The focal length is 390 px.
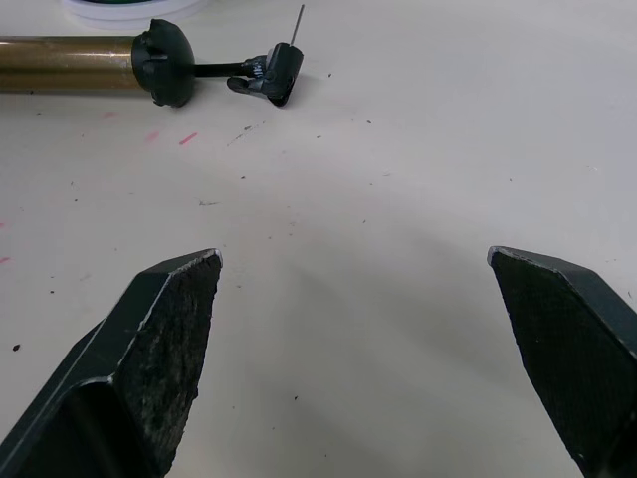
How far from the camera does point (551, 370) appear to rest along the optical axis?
0.250 feet

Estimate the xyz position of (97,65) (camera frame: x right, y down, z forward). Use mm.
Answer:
(-118, -91, 205)

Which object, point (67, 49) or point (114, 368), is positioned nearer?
point (114, 368)

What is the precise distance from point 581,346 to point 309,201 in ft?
0.387

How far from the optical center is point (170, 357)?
7.1cm

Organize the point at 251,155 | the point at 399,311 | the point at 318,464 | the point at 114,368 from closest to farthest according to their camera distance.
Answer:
the point at 114,368, the point at 318,464, the point at 399,311, the point at 251,155

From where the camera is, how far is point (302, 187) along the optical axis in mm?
174

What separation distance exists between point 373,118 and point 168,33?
116 millimetres

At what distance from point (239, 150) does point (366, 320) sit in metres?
0.109

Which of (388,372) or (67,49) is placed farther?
(67,49)

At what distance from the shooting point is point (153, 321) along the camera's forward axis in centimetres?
6.5

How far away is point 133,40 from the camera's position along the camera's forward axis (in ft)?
0.661

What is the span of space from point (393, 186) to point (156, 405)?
13.2cm

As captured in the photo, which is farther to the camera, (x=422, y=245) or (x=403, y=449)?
(x=422, y=245)

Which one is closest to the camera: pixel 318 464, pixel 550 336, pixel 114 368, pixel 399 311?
pixel 114 368

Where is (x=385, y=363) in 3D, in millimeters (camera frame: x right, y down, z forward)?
(20, 38, 118)

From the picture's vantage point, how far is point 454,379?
103 mm

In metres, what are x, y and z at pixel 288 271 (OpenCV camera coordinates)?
(-0.011, 0.013, 0.145)

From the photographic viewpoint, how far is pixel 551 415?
7.6 centimetres

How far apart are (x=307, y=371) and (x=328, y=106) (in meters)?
0.145

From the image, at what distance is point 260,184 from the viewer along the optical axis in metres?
0.177

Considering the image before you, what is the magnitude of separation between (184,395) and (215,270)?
3.2 cm

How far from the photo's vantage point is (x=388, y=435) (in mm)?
100
